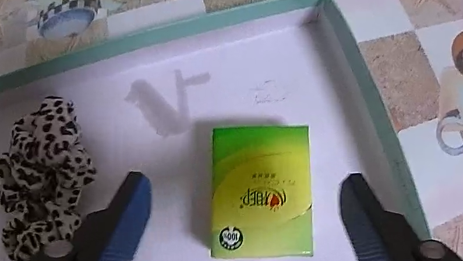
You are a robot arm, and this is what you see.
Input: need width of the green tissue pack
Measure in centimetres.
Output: 4.6 centimeters
